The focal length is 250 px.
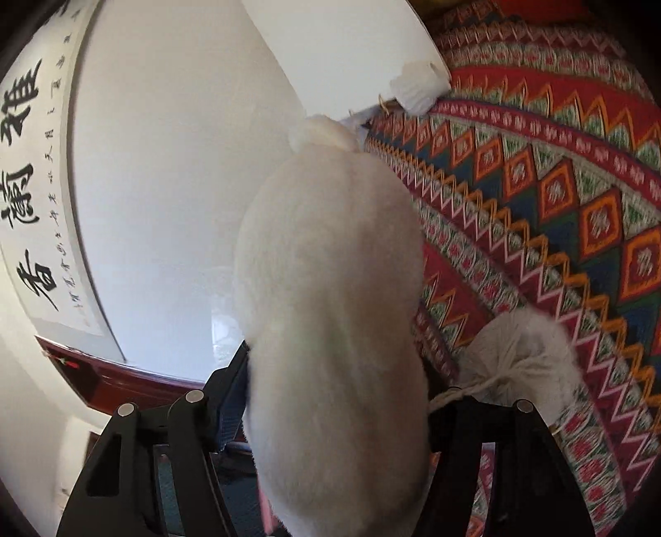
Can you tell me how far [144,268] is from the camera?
27.23 inches

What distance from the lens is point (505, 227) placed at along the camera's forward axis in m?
0.16

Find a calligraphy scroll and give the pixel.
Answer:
(37, 186)

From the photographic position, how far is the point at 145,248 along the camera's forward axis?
2.136ft

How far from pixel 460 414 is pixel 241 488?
282.7 centimetres

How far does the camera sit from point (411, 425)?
6.7cm

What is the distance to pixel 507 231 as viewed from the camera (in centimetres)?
16.1

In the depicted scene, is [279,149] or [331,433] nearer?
[331,433]

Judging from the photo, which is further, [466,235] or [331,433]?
[466,235]

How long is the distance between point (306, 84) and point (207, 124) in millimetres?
261

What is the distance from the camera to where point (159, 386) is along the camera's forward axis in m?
1.72

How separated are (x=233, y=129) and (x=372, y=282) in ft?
1.97

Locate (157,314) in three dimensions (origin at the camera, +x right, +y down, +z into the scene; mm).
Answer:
(-640, 131, 816)

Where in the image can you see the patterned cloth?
[537, 186]

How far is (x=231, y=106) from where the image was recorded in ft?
1.54

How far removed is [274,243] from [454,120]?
263 millimetres

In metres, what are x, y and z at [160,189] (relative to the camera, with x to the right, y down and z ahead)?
(-0.446, -0.248, 0.557)

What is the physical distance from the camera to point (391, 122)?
36.6 cm

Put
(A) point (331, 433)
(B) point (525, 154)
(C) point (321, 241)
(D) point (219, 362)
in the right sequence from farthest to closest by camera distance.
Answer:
(D) point (219, 362) > (B) point (525, 154) > (C) point (321, 241) > (A) point (331, 433)

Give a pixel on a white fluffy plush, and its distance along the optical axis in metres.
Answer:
(330, 289), 0.084 metres
